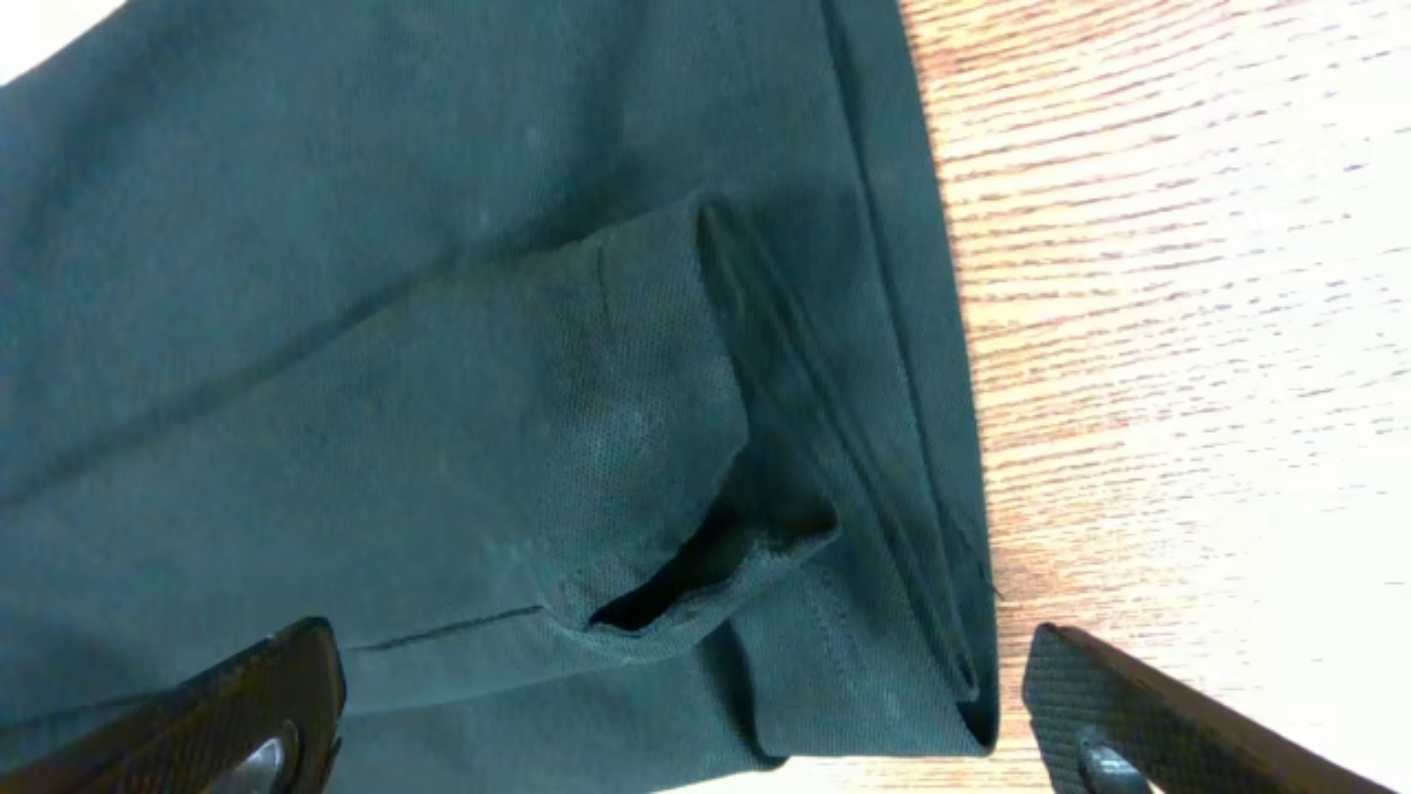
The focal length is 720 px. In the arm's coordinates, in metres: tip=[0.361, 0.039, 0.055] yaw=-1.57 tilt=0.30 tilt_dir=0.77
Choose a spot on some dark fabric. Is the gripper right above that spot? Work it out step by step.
Dark fabric: pixel (488, 376)
Spot straight below the gripper: (762, 493)
Offset right in the image: about -0.064 m
Offset up in the image: about 0.023 m
Image right, in the arm's axes = (cos(yaw), sin(yaw)) = (cos(-1.57), sin(-1.57)) = (0.001, -1.000)
Image up, in the arm's axes = (-sin(yaw), cos(yaw)) = (1.000, 0.001)
Move = offset right * image right + offset up * image up = -0.064 * (0.001, -1.000) + 0.023 * (1.000, 0.001) = (0.023, 0.064) m
Target = tip + move = (0.361, 0.039) + (0.023, 0.064) = (0.384, 0.103) m
Length of the move = sqrt(0.023^2 + 0.064^2) = 0.068 m
Lined up (within 0.02 m)? 0.068 >= 0.02, so no
